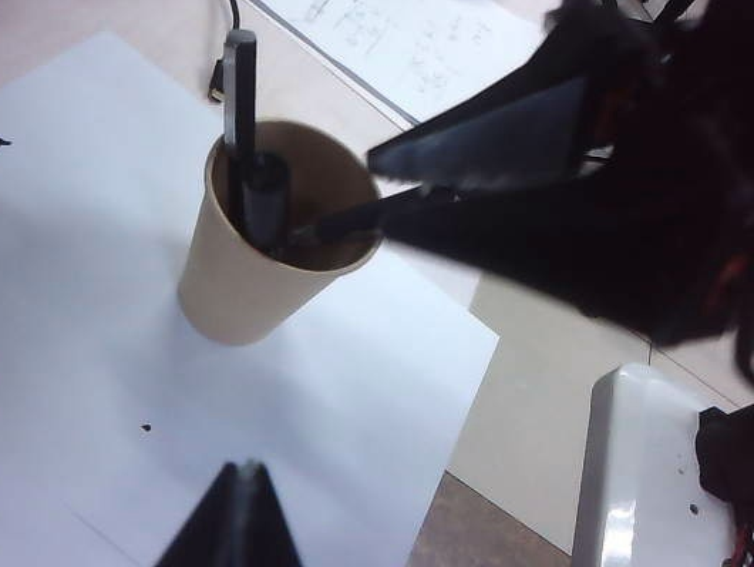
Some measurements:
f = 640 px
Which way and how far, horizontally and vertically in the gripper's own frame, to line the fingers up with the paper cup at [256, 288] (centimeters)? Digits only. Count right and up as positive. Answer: (-1.3, -6.2)
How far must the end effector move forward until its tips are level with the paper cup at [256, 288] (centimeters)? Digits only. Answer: 14.1
